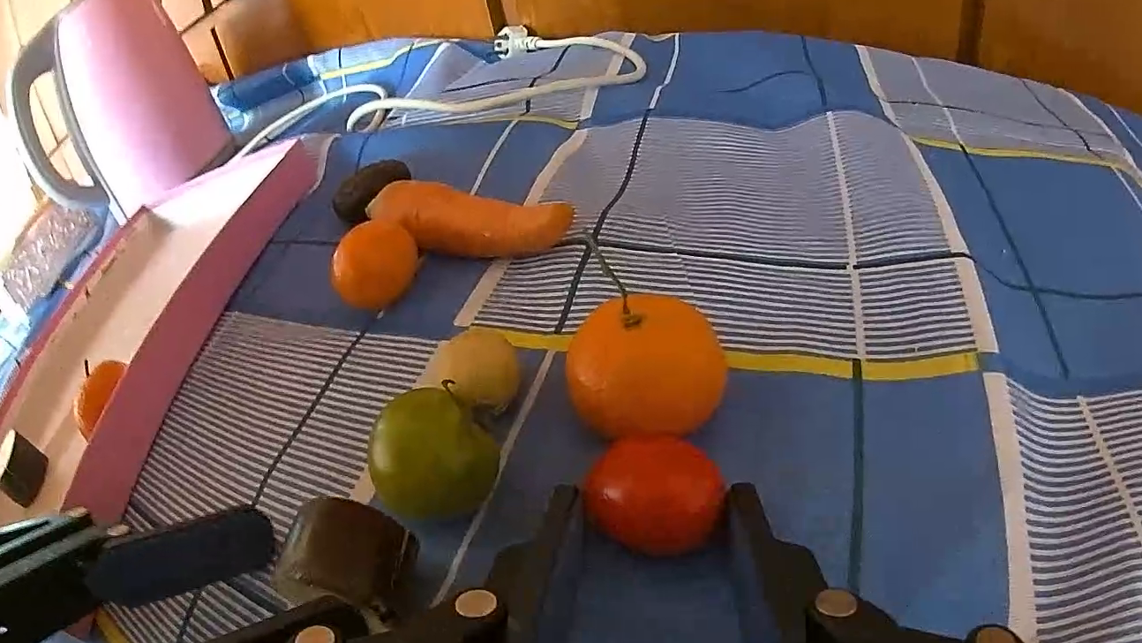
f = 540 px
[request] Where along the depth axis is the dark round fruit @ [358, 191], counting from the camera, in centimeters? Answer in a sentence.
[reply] The z-distance from the camera to the dark round fruit @ [358, 191] is 22.8 centimeters.
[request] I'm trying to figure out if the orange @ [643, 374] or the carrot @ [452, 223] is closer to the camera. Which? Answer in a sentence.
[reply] In the depth comparison of the orange @ [643, 374] and the carrot @ [452, 223], the closer one is the orange.
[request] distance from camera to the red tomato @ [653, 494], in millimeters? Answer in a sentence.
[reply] The red tomato @ [653, 494] appears at a camera distance of 109 millimeters.
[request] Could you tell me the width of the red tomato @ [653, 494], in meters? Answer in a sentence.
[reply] From the image, the width of the red tomato @ [653, 494] is estimated at 0.029 meters.
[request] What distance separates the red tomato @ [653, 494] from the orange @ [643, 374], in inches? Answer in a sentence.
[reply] The 3D distance between the red tomato @ [653, 494] and the orange @ [643, 374] comes to 1.1 inches.
